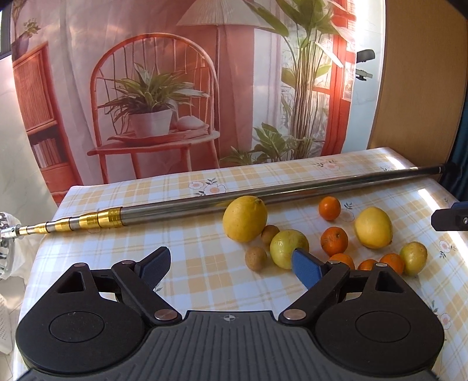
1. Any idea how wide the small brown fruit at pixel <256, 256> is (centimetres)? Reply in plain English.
The estimated width of the small brown fruit at pixel <256, 256> is 2.7 cm.
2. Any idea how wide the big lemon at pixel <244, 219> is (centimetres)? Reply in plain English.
The estimated width of the big lemon at pixel <244, 219> is 5.4 cm.
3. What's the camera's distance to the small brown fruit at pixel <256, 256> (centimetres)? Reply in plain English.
The camera's distance to the small brown fruit at pixel <256, 256> comes out to 24.6 cm.
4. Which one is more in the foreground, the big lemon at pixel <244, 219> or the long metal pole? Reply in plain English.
In the depth comparison of the big lemon at pixel <244, 219> and the long metal pole, the closer one is the big lemon.
